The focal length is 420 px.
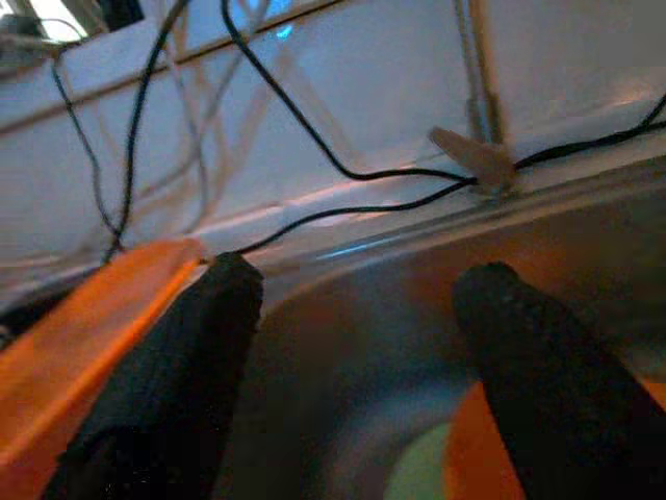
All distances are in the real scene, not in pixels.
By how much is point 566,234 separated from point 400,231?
5.32 inches

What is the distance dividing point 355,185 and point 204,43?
19.2 cm

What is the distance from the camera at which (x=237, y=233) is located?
17.79 inches

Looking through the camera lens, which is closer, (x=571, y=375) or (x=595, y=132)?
(x=571, y=375)

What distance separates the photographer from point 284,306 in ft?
1.123

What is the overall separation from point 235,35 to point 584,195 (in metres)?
0.295

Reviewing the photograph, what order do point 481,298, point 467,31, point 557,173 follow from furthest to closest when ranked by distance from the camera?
1. point 557,173
2. point 467,31
3. point 481,298

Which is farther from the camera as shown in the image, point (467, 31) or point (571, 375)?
point (467, 31)

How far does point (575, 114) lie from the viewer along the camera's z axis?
395 millimetres

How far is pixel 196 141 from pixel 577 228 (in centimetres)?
35.8

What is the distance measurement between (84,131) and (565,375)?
0.473m

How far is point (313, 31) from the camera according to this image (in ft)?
1.215

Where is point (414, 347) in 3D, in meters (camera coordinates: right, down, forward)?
(0.076, 0.092, 0.375)

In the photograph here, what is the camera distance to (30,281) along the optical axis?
1.626ft

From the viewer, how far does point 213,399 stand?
0.065m

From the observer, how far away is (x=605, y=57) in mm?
374

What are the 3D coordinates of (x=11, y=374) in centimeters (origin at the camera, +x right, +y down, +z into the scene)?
(-21.3, 8.5, 27.4)

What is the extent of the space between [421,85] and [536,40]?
10.8 cm

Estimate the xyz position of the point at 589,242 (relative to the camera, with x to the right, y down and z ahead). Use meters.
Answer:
(0.209, -0.003, 0.331)

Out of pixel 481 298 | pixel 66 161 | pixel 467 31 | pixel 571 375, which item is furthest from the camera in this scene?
pixel 66 161

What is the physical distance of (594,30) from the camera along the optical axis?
1.198ft

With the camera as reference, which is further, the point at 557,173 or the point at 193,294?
the point at 557,173

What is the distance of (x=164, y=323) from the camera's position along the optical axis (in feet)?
0.233
